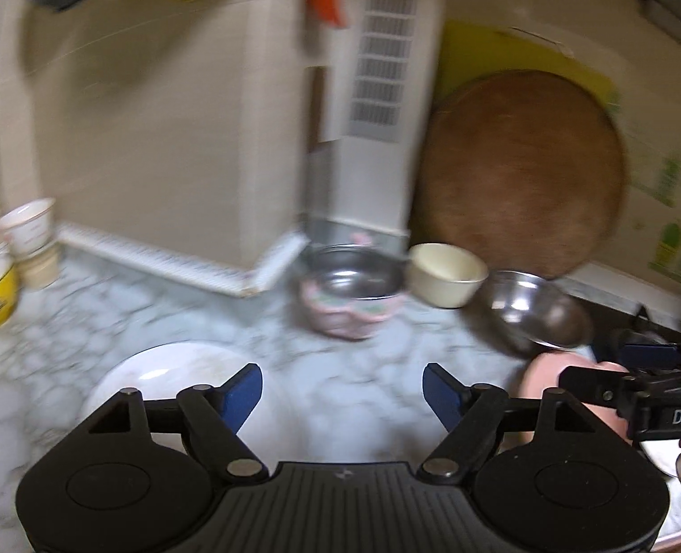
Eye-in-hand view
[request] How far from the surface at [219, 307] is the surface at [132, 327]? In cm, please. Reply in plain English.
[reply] The surface at [132, 327] and the surface at [219, 307] are 12.3 cm apart.
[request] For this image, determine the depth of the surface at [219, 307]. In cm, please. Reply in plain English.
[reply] The surface at [219, 307] is at a depth of 38.4 cm.
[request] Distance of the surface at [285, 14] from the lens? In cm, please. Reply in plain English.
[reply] The surface at [285, 14] appears at a camera distance of 25.9 cm.
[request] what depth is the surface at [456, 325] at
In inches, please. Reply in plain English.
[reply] In camera coordinates, the surface at [456, 325] has a depth of 17.6 in.
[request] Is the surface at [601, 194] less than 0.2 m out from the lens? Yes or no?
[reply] No
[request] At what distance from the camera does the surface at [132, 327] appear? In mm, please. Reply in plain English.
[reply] The surface at [132, 327] sits 364 mm from the camera.
